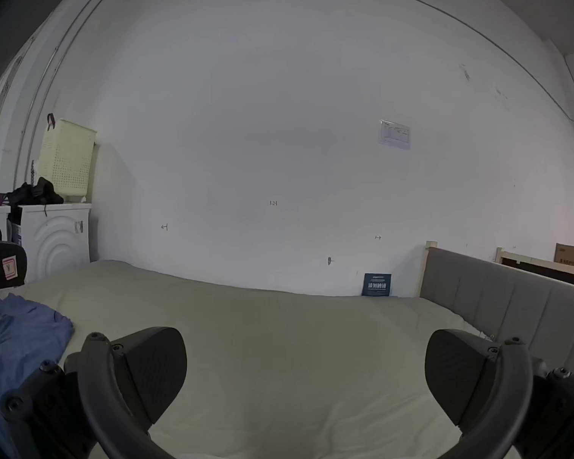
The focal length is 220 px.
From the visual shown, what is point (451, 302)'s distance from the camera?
790 millimetres

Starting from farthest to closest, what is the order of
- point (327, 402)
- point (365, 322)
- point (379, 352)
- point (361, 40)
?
point (361, 40) > point (365, 322) > point (379, 352) > point (327, 402)

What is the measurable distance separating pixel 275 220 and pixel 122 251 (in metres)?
1.066

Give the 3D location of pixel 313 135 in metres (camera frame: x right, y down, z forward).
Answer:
(0.141, -0.532, 1.130)

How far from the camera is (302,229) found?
1.172 meters

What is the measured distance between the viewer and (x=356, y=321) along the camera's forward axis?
0.823 meters

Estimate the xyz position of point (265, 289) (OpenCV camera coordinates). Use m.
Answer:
(-0.119, 0.328, 1.146)

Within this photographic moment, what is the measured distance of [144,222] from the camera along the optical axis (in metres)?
1.173

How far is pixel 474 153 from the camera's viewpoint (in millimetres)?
1126

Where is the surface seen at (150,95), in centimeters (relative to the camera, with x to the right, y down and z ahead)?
(-95.2, -88.8, 109.8)

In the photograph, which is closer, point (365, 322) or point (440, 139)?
point (365, 322)

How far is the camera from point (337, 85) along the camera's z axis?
3.603 feet

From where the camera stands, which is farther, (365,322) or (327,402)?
(365,322)

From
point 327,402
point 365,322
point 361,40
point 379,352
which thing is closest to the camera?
point 327,402

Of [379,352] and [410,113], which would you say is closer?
[379,352]

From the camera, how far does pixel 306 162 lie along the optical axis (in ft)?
3.753

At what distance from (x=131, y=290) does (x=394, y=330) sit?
1.162m

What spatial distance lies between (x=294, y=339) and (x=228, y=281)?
2.084 ft

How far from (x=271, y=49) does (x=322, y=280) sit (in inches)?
58.76

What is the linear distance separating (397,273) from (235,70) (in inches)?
64.09

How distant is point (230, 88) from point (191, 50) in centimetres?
50.6

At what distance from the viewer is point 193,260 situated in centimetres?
118.5

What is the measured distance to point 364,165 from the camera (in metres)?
1.143
